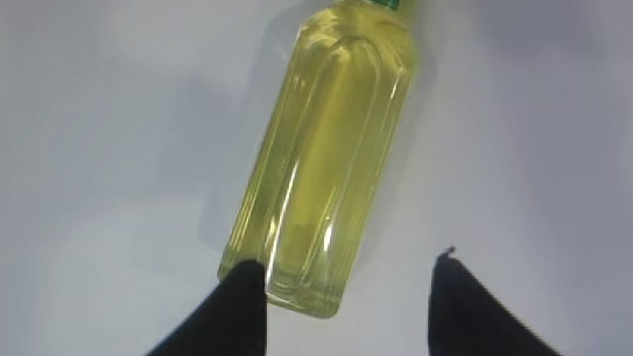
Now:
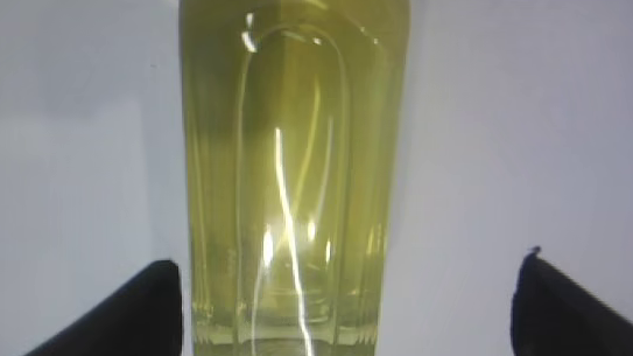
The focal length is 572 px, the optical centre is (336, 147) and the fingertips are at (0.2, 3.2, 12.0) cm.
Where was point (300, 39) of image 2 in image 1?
[360, 49]
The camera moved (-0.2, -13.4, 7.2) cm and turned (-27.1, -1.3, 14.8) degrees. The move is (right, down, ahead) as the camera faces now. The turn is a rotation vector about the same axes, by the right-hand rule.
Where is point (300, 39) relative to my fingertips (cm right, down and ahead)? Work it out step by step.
Match in image 1: (360, 49)
Lens distortion: small
Without the rotation = (360, 49) rotated by (27.1, 1.3, -14.8) degrees = (307, -284)
Shift in y = -284 - 39 = -323 px
Pixels from centre = -284 - 147 = -431 px
Depth = (focal length * move down - pixels from centre * move ahead) / shift = (572 * (-13.4) - (-431) * 7.2) / (-323) = (-7664.8 - (-3103.2)) / (-323) = -4561.6 / (-323) = 14.1 cm
Right of the camera = (x - centre x) * depth / focal length = (300 - 336) * 14.1 / 572 = -0.9 cm
Down from the camera = (y - centre y) * depth / focal length = (39 - 147) * 14.1 / 572 = -2.7 cm
From the fingertips = (right, down, depth) - fingertips = (-0.9, -2.7, 14.1) - (0.2, 3.2, 12.0) = (-1.1, -5.9, 2.1) cm
Between the fingers? no
